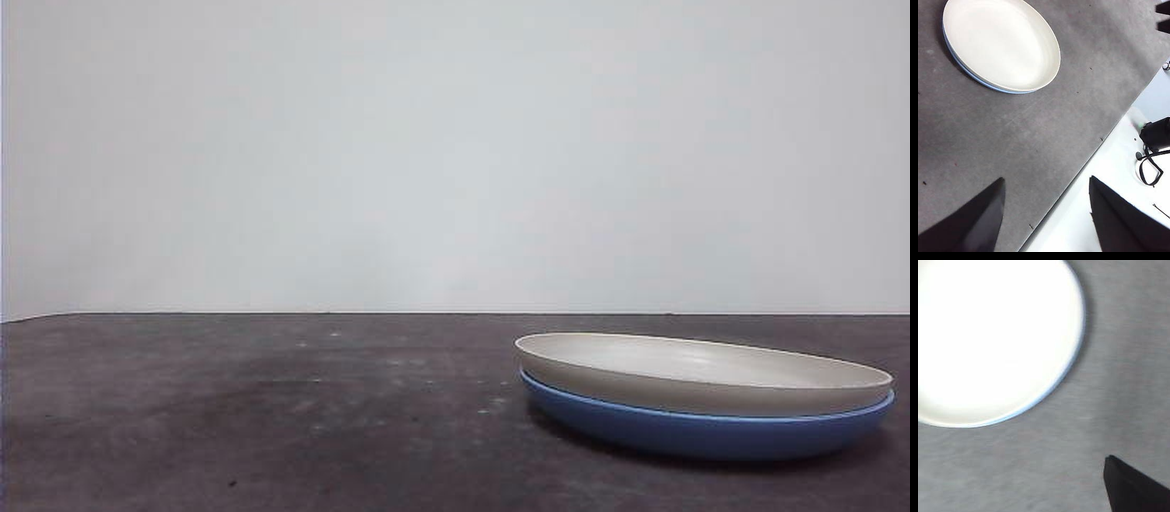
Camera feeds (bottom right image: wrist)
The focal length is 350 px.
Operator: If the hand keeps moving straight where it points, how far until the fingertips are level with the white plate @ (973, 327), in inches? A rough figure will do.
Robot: Roughly 10 inches
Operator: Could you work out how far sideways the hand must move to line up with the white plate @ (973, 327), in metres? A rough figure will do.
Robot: 0.03 metres to the left
